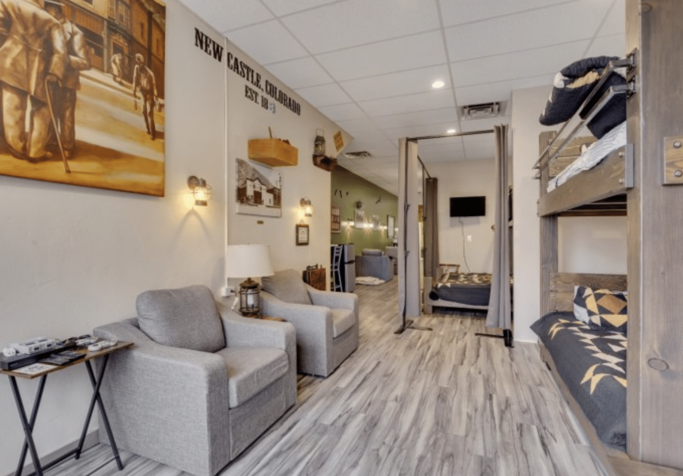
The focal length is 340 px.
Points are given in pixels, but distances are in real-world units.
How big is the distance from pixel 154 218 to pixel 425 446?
2.31 m

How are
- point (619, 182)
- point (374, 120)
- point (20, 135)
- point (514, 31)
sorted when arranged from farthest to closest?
point (374, 120), point (514, 31), point (20, 135), point (619, 182)

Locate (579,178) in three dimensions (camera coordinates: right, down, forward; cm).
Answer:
(141, -35, 202)

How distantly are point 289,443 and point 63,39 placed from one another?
263 centimetres

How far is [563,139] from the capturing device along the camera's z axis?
358 centimetres

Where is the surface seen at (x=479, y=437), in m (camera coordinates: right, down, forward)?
(0.86, 1.24, 2.12)

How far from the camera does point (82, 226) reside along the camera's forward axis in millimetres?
1972

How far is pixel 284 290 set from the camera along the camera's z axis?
3486 millimetres

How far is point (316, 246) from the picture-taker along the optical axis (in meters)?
4.75

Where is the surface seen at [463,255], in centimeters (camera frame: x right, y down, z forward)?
(261, 38, 731)

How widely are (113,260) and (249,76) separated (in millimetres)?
2195

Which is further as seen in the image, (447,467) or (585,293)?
(585,293)

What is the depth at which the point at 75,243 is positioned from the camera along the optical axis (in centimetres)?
194

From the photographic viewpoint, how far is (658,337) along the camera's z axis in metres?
1.20

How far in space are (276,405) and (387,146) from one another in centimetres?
511

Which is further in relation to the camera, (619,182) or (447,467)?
(447,467)

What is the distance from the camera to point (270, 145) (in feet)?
10.7

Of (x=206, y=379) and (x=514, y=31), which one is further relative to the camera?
(x=514, y=31)

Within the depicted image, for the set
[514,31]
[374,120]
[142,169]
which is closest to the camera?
[142,169]

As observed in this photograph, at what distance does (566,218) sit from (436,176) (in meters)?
3.82

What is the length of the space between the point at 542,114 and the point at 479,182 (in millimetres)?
5390

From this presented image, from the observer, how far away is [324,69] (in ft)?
11.6

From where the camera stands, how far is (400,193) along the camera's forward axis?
453 centimetres
